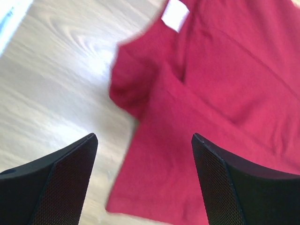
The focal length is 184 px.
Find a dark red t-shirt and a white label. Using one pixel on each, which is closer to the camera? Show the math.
Dark red t-shirt: pixel (225, 80), depth ≈ 23.1 cm
White label: pixel (174, 14), depth ≈ 20.2 cm
Comparison: 20.2 < 23.1
Closer to the camera: white label
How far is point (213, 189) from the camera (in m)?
0.100
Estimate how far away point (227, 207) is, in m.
0.082
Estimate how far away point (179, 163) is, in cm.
24.3
